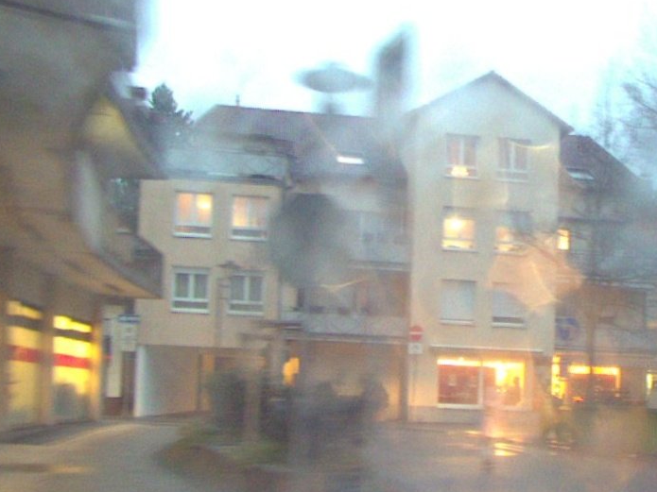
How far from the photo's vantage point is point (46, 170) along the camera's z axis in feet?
37.7

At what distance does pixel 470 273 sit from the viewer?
3583 centimetres

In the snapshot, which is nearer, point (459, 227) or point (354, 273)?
point (354, 273)

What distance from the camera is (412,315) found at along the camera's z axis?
1376 inches

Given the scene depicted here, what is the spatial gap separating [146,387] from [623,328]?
19.0 metres

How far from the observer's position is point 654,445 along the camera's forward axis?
16.6m

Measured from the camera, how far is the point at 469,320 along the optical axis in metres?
35.5

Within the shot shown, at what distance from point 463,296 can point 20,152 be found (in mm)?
26610

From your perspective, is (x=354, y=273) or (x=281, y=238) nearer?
(x=281, y=238)

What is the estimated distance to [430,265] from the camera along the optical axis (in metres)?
35.6

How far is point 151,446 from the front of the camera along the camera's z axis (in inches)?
618

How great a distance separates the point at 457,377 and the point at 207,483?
1020 inches

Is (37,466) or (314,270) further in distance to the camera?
(37,466)

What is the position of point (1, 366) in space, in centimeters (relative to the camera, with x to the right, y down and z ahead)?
(-582, 210, 1680)

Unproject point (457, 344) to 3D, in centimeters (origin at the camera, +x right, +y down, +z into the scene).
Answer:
(494, 363, 3531)

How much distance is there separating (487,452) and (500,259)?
21.1 metres

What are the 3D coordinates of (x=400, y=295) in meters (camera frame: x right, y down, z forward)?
(2.88, 1.90, 36.89)

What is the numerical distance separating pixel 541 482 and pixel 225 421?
16.3 feet

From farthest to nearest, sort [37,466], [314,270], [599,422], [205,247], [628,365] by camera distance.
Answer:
[628,365]
[205,247]
[599,422]
[37,466]
[314,270]

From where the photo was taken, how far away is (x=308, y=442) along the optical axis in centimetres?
1090

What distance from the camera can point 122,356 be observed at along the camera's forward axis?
34798mm

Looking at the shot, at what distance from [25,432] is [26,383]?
3.38m

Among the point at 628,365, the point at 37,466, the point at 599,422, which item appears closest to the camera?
the point at 37,466
